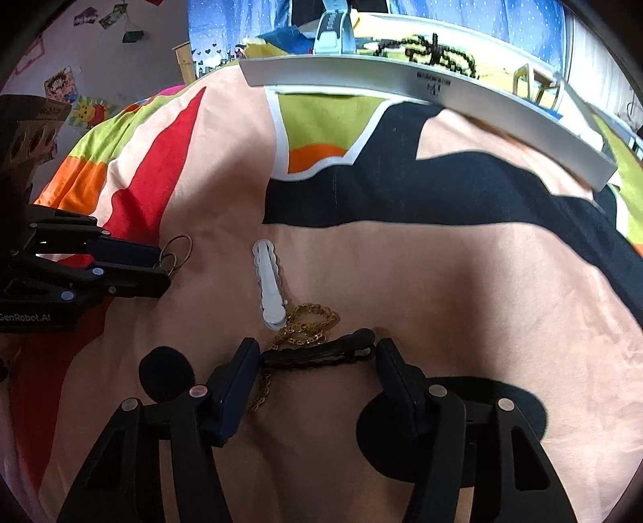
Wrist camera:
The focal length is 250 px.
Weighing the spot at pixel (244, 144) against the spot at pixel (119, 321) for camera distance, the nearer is the spot at pixel (119, 321).
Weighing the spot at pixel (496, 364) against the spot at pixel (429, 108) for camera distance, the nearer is the spot at pixel (496, 364).
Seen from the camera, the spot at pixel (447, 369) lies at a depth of 10.1 cm.
